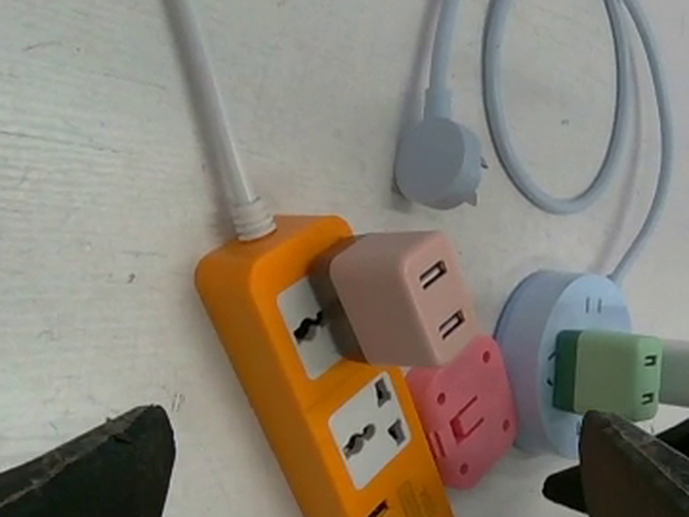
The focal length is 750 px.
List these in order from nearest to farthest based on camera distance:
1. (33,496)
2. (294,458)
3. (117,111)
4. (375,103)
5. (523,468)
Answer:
(33,496)
(117,111)
(294,458)
(375,103)
(523,468)

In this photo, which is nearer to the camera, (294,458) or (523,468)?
(294,458)

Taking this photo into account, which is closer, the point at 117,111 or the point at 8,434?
the point at 8,434

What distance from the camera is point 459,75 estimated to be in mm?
355

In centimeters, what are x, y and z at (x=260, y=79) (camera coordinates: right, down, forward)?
(-2.9, -6.4, 28.1)

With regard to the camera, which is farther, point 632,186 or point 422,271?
point 632,186

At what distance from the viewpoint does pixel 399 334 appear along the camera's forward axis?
0.772ft

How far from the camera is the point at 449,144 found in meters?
0.309

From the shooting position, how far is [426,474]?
298 mm

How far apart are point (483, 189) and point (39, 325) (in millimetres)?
220

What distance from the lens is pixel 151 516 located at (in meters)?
0.138

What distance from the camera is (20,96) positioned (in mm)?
225

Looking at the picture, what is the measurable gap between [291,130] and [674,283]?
353 mm

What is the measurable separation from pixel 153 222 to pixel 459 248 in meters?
0.158

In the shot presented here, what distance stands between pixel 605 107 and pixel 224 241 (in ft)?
0.916

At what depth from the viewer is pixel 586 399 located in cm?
35.0

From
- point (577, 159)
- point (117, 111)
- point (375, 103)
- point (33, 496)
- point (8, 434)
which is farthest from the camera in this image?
point (577, 159)

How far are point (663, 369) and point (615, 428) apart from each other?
10.53 inches

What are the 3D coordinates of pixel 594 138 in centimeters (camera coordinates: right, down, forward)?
(14.7, -7.0, 44.0)

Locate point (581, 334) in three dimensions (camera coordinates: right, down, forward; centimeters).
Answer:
(11.6, 3.7, 35.6)

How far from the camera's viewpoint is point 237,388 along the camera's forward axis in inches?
10.78

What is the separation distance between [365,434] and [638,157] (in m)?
0.302

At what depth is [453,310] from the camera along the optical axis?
0.776 feet
